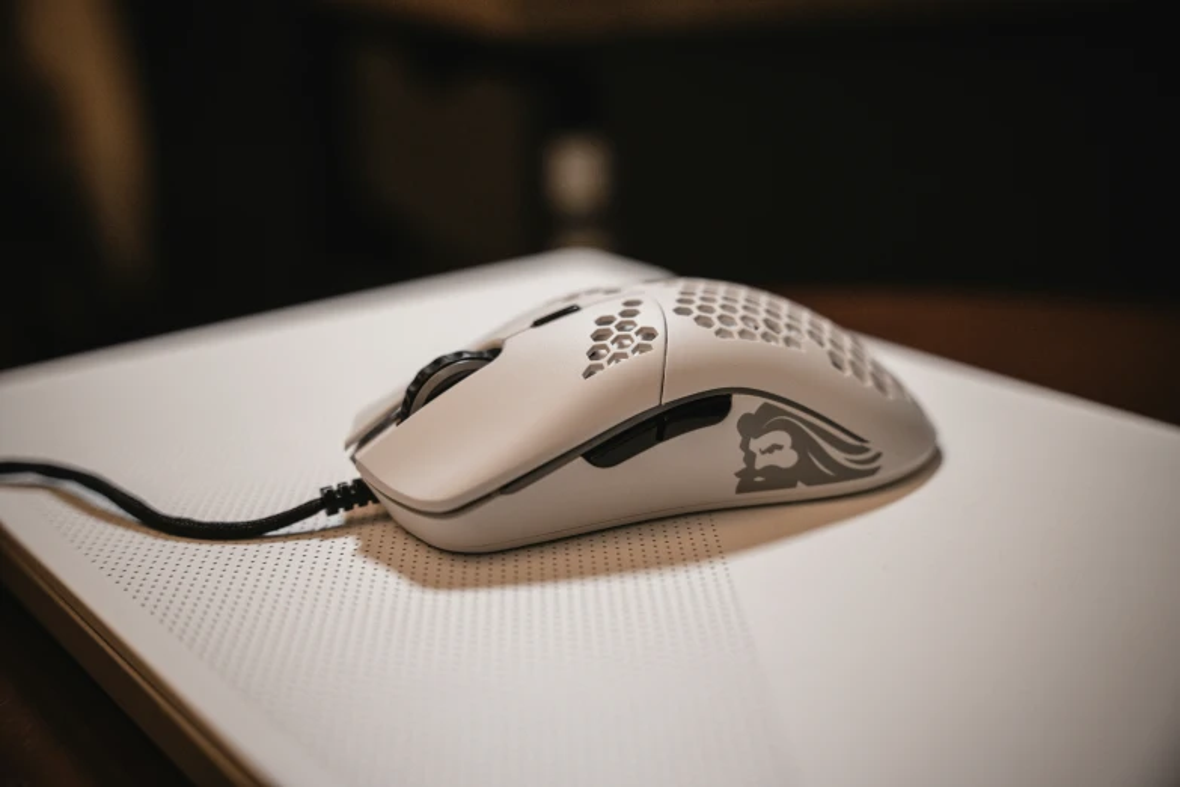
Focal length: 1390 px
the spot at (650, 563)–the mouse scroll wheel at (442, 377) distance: 2 inches
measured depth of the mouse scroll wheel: 11 inches
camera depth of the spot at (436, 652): 10 inches
